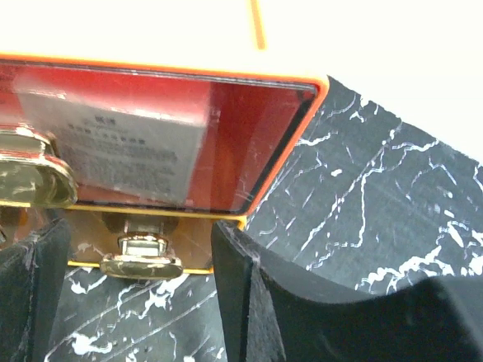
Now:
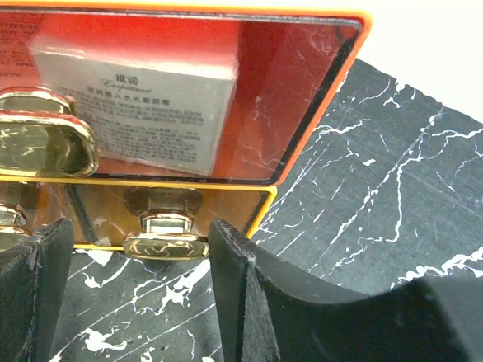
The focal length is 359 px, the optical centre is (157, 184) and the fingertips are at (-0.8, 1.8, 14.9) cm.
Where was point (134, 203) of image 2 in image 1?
[112, 224]
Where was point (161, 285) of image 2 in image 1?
[145, 290]
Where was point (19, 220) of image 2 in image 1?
out of view
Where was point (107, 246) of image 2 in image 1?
[87, 263]
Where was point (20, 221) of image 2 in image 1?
out of view
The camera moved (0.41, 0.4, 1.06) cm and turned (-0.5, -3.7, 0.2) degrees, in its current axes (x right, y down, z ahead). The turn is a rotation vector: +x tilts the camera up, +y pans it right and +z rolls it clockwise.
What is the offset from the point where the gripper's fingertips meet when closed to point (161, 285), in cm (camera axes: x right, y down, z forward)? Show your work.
Same point in image 1: (145, 290)
Lens distortion: small
Corrected for the turn = (145, 290) rotated by (0.5, 3.7, -0.2) degrees = (169, 287)
Parallax in x = 169 − 161 = 8 px, too small to triangulate
Depth by eye ≈ 19.2 cm
Right of the camera = (x − centre x) × depth ÷ focal length = (161 − 157) × 19.2 ÷ 359 = 0.2 cm
Down from the camera = (y − centre y) × depth ÷ focal length = (285 − 184) × 19.2 ÷ 359 = 5.4 cm
Offset = (right, down, depth) − fingertips = (0.2, 5.4, 19.2) − (-0.8, 1.8, 14.9) = (1.0, 3.6, 4.3) cm
Is that point where the fingertips would close? no
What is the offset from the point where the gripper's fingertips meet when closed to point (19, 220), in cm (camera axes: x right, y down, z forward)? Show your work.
Same point in image 1: out of view, so can't triangulate
Depth by eye ≈ 16.2 cm
Right of the camera = (x − centre x) × depth ÷ focal length = (19 − 157) × 16.2 ÷ 359 = -6.2 cm
Down from the camera = (y − centre y) × depth ÷ focal length = (220 − 184) × 16.2 ÷ 359 = 1.6 cm
Offset = (right, down, depth) − fingertips = (-6.2, 1.6, 16.2) − (-0.8, 1.8, 14.9) = (-5.4, -0.2, 1.3) cm
Is that point where the fingertips would close? no
